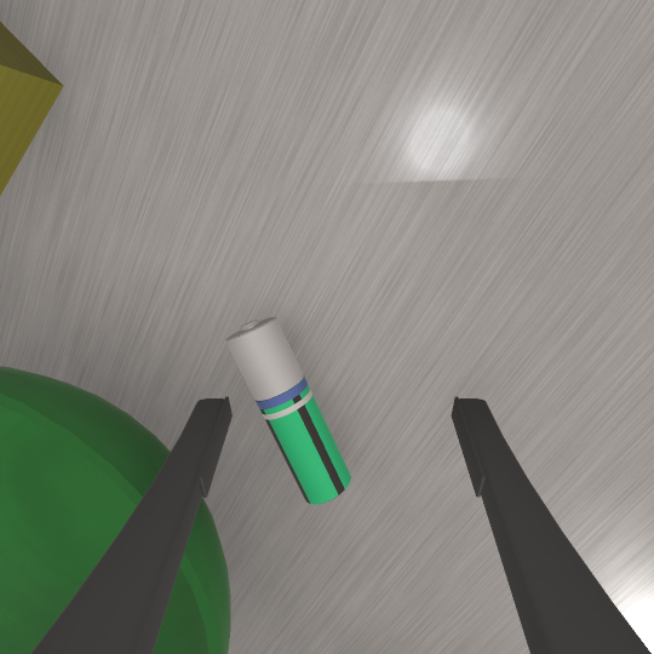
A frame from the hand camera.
I need to center on the bowl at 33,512. Shift left or right?
Options: right | left
left
Between the surface at 307,73 and the battery, which lies closer to the gripper fingers?
Options: the surface at 307,73 | the battery
the battery
Does the surface at 409,86 sit on the left-hand side of the gripper in this picture?
Options: Yes | No
No
Forward gap along the gripper's pointing direction between gripper tips and the bowl (m)? Roughly is fine.
0.01 metres
